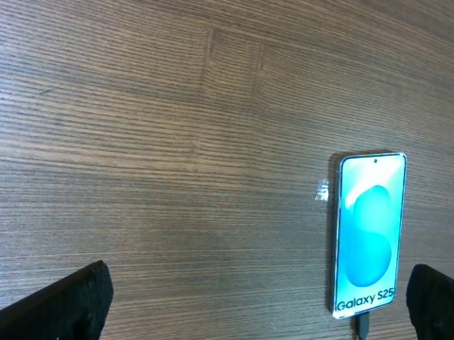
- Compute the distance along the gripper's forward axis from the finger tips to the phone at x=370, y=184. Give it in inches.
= 6.2
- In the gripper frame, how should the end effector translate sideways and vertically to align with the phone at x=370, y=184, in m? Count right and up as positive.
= [0.090, -0.052]
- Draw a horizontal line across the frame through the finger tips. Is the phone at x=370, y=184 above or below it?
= above
